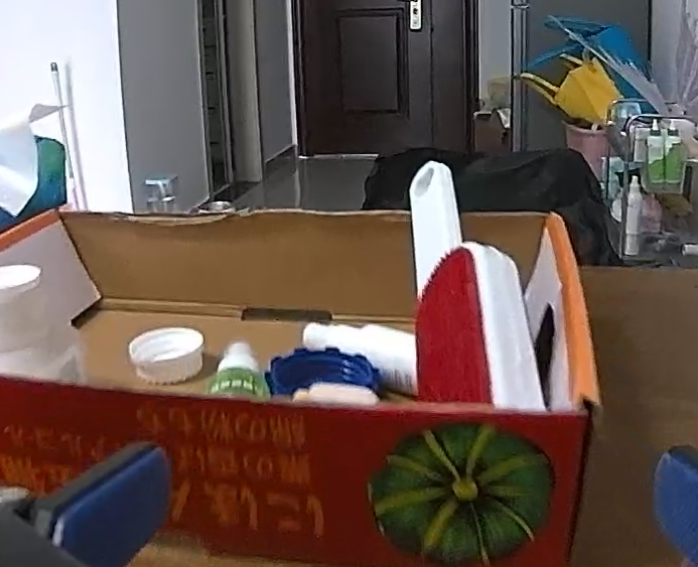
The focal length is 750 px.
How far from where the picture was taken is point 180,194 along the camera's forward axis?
125.97 inches

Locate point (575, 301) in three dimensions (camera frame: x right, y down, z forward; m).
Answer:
(0.088, 0.007, 0.284)

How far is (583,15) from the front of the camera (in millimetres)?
2641

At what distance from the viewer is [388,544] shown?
23.8 cm

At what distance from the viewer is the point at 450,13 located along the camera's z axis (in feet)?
14.145

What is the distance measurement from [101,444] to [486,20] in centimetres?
444.6

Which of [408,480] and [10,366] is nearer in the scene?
[408,480]

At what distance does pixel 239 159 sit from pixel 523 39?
67.32 inches

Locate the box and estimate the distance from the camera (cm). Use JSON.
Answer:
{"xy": [212, 475], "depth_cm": 24.1}

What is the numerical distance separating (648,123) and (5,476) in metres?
1.795

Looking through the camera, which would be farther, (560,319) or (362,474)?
(560,319)

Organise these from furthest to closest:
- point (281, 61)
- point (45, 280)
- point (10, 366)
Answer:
point (281, 61), point (45, 280), point (10, 366)

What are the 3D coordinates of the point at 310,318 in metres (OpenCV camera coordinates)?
(-0.023, 0.021, 0.454)

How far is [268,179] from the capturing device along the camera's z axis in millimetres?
4099

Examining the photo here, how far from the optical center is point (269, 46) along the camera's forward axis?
4.255 metres

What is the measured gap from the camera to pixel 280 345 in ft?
1.390

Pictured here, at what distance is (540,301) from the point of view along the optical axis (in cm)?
35.8

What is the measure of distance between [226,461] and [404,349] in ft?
0.445
